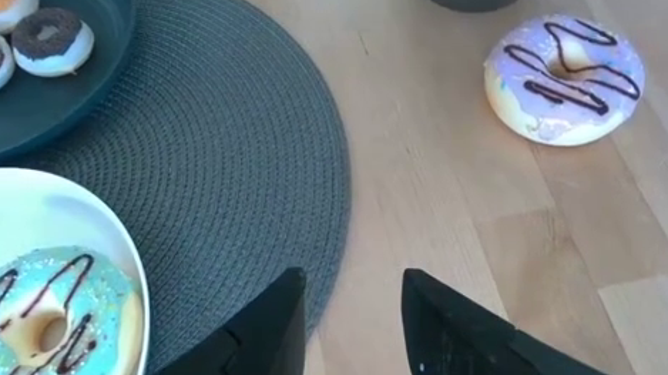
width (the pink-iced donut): 82 millimetres
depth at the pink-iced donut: 256 millimetres
